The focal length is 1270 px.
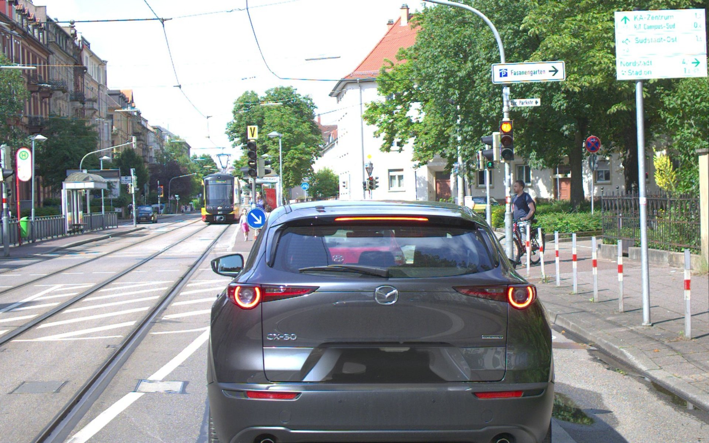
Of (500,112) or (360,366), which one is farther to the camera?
(500,112)

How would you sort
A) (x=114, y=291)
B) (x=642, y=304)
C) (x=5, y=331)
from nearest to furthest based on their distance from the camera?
1. (x=5, y=331)
2. (x=642, y=304)
3. (x=114, y=291)

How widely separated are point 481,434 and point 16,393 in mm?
5255

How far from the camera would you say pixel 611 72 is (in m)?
32.0

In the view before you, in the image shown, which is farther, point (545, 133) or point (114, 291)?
point (545, 133)

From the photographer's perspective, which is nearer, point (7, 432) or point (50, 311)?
point (7, 432)

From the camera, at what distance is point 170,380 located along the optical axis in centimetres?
1087

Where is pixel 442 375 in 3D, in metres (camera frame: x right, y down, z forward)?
(0.44, 0.77, 6.16)

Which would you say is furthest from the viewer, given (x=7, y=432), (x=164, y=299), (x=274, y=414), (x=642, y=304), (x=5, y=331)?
(x=164, y=299)

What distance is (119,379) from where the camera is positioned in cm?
1080

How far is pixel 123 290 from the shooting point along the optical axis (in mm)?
21427

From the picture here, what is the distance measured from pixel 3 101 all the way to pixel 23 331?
2204 inches

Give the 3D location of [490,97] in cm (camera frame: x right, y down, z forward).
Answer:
(494, -424, 4517)

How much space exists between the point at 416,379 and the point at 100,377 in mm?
5514

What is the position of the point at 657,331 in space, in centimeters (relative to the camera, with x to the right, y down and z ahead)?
(335, 125, 1385)

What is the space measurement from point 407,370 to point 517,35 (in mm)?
37623

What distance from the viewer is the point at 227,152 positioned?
3868cm

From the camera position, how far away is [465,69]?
45260 mm

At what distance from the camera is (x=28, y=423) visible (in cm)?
865

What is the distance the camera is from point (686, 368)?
11.6 meters

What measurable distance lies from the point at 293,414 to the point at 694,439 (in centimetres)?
361

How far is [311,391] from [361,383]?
0.29m

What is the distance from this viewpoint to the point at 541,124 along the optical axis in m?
47.2
